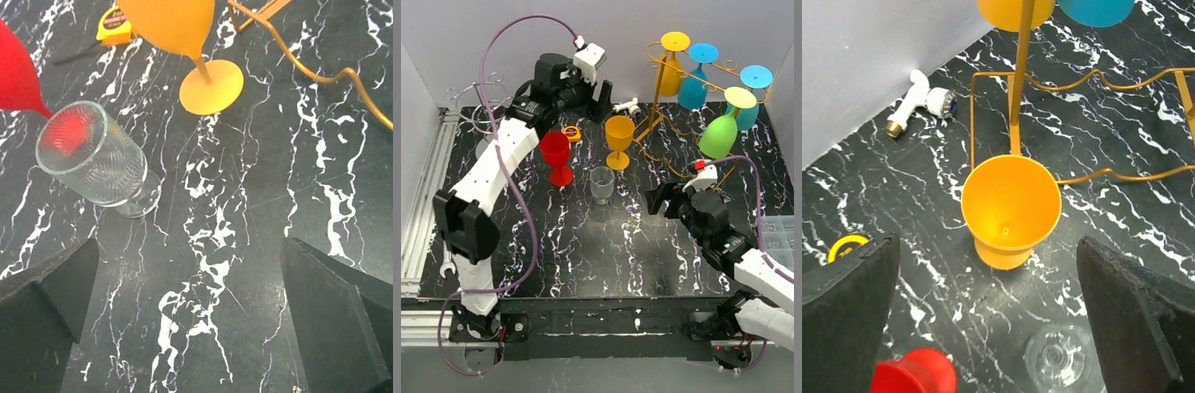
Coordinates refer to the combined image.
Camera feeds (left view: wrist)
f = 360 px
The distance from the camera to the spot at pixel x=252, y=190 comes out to 33.3 cm.
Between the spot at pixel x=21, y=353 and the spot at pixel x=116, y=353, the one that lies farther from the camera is the spot at pixel x=116, y=353.
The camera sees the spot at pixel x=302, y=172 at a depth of 32.4 cm.
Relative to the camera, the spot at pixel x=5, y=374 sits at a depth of 8.2 cm.
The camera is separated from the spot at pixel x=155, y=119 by 41.0 cm.
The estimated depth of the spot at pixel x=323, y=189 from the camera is 31.1 cm.
